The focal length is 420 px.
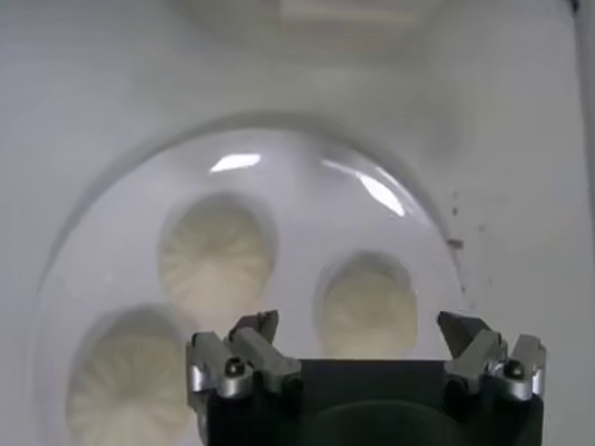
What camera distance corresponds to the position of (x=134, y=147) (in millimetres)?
329

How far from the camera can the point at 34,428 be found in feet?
1.03

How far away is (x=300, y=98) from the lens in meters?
0.34

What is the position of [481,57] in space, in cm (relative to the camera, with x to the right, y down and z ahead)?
(16.4, -14.8, 35.8)

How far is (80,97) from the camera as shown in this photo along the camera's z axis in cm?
32.9

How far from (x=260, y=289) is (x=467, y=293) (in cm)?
17.2

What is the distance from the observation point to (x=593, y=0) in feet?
1.19

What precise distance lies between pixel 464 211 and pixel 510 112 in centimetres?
10.2

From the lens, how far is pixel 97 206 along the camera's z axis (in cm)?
31.9

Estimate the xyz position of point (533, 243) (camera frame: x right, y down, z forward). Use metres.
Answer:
(0.210, 0.018, 0.353)

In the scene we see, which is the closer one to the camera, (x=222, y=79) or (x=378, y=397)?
(x=378, y=397)

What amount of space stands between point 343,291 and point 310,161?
106 millimetres

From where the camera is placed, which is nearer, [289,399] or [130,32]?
[289,399]

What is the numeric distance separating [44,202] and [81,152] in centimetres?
4.4

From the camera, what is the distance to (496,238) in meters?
0.35

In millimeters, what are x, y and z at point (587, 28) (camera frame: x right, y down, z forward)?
(275, -184, 368)

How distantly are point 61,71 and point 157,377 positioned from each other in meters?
0.24

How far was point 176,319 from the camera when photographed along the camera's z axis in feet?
1.06

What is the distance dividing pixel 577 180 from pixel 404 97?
18.0cm

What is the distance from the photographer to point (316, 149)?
0.34 meters

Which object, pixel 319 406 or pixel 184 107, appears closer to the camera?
pixel 319 406
